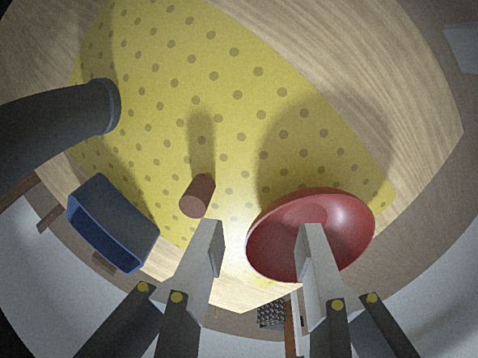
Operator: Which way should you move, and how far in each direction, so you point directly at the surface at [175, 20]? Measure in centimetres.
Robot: left by 11.0 / up by 17.5
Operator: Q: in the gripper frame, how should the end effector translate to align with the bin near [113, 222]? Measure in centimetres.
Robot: left by 24.1 / down by 10.0
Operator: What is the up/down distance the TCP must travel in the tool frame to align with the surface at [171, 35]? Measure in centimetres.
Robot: up by 15.5
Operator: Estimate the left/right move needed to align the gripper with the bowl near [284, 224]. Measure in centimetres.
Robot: right by 3.4
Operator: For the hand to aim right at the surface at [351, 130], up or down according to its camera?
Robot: up
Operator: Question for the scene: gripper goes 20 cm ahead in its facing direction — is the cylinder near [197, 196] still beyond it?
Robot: no
